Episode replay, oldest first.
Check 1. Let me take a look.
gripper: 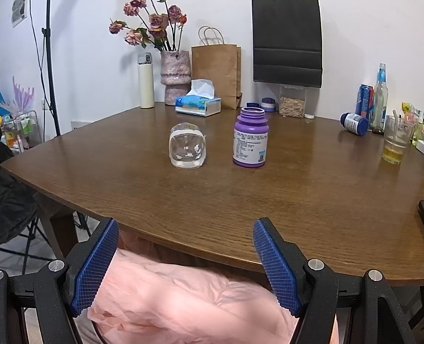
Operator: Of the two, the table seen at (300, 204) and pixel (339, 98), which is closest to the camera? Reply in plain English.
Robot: The table seen at (300, 204) is closest.
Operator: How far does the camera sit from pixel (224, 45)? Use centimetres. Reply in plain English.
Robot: It's about 80.4 cm away.
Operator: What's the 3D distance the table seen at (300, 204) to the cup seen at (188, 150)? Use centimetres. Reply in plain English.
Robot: It's about 20.4 cm.
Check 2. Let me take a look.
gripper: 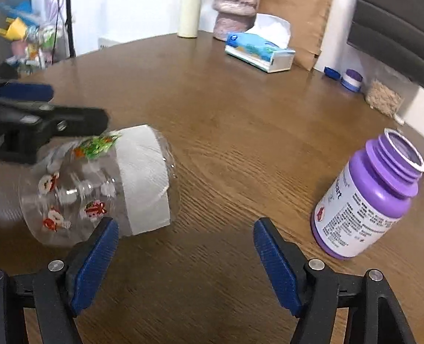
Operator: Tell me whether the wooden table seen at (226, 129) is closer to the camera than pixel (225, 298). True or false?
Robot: false
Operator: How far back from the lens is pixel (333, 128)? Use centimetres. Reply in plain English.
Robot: Pixel (333, 128) sits about 32.0 cm away.
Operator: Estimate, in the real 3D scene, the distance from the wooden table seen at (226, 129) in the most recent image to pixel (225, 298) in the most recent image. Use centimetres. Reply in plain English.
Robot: My estimate is 18.5 cm.
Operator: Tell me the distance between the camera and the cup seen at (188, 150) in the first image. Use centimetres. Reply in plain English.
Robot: The depth is 38.6 cm.
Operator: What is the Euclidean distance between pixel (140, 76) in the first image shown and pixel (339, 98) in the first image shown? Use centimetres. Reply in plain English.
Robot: Approximately 82.5 cm.
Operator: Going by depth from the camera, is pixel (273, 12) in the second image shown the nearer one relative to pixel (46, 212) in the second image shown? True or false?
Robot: false
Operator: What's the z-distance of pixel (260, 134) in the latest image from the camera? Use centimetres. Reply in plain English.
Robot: It's 26.9 cm away.
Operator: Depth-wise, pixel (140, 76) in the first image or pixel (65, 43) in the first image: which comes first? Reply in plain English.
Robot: Going with pixel (140, 76) in the first image.
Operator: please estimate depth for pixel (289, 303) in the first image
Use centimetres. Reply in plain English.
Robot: The camera is 6.9 cm from pixel (289, 303) in the first image.
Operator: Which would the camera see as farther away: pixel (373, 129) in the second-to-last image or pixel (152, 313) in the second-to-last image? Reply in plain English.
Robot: Pixel (373, 129) in the second-to-last image is farther.
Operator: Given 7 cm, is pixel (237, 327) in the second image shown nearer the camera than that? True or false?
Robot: false
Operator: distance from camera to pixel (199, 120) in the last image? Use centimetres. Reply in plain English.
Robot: 26.7 cm or so.
